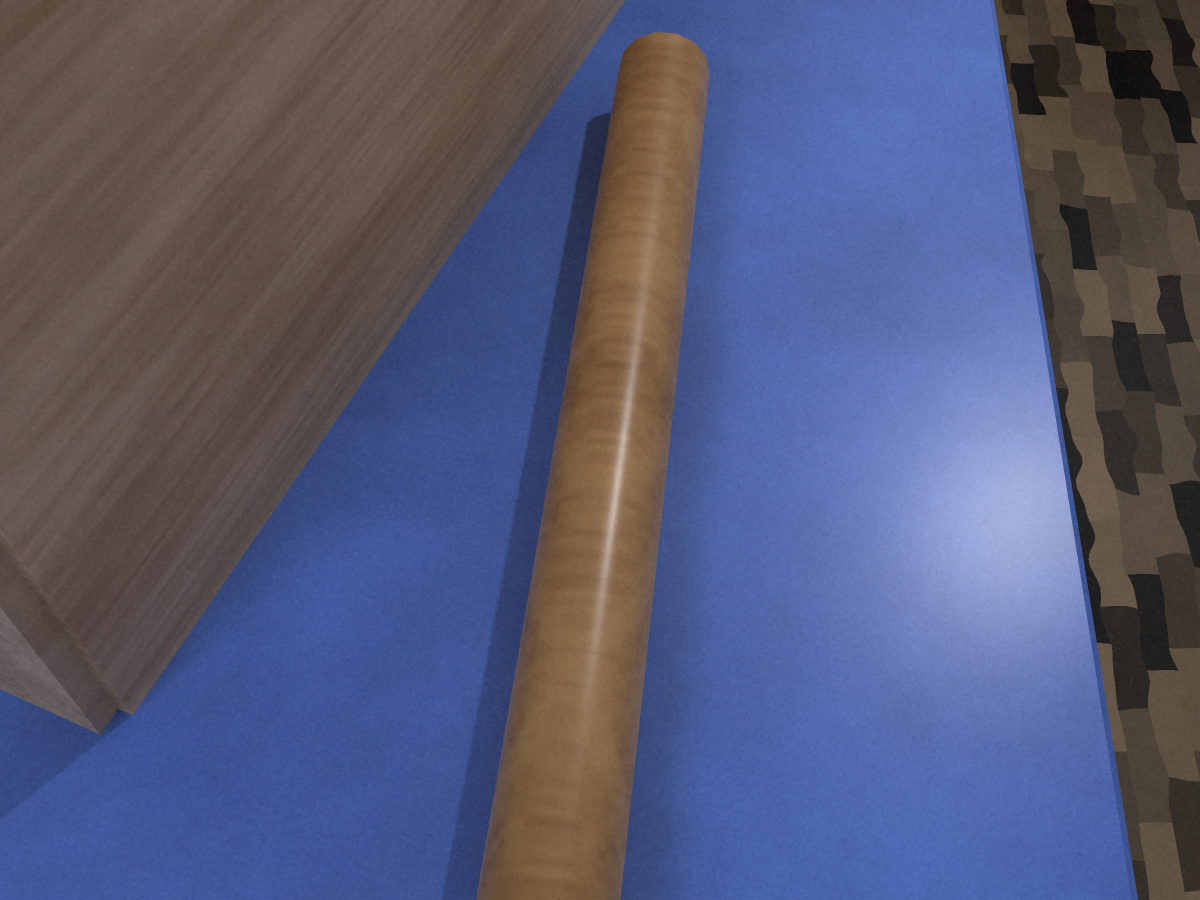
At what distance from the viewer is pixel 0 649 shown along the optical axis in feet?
0.77

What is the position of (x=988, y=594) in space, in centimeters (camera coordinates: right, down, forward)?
(8.3, 3.1, 27.5)

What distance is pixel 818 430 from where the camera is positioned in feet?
0.98

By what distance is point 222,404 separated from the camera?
0.822 feet

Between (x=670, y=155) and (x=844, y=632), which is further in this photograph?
(x=670, y=155)

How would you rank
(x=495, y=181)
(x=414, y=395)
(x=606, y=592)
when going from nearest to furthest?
(x=606, y=592) → (x=414, y=395) → (x=495, y=181)

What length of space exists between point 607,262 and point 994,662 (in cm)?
12.2

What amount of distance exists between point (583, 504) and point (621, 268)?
0.07m

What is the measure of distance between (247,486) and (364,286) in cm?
5.3

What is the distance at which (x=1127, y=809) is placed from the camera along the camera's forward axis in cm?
108.2

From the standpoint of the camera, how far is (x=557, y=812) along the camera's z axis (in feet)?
0.72

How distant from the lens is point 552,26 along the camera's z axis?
34.5 cm

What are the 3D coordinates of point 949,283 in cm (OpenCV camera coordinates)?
(8.9, -4.2, 32.7)

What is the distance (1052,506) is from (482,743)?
13.6cm

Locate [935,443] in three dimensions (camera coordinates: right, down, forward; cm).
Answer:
(7.8, -0.2, 29.8)

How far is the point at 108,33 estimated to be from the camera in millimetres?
186

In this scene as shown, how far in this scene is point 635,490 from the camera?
0.858ft

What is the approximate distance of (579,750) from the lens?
0.746 feet

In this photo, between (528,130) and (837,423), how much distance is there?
12.3 cm

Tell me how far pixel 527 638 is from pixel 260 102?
0.11 metres

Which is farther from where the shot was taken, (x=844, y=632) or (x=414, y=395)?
(x=414, y=395)

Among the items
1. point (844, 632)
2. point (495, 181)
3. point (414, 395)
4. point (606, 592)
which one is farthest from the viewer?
point (495, 181)
